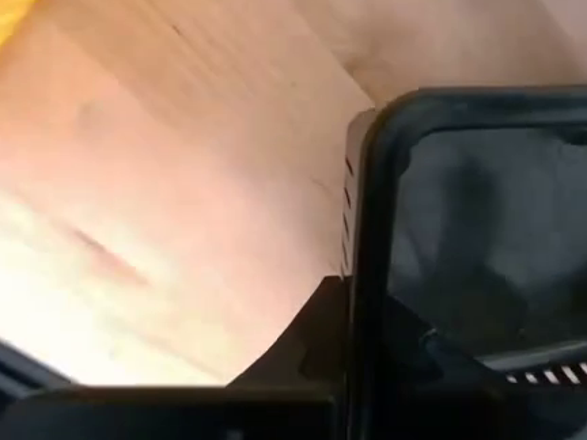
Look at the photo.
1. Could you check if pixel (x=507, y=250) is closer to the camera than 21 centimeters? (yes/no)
yes
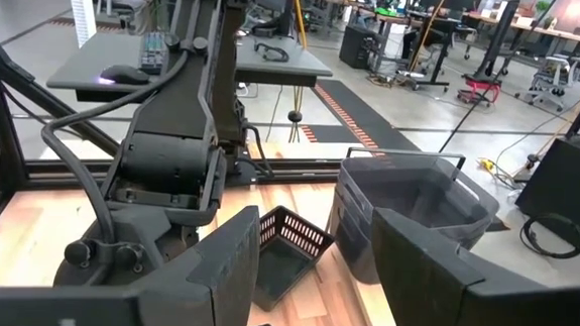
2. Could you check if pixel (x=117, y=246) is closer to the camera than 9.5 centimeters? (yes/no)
no
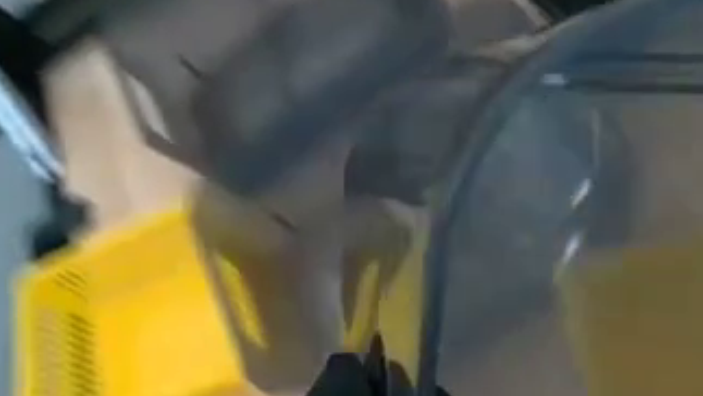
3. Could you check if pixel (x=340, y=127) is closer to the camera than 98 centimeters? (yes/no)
yes
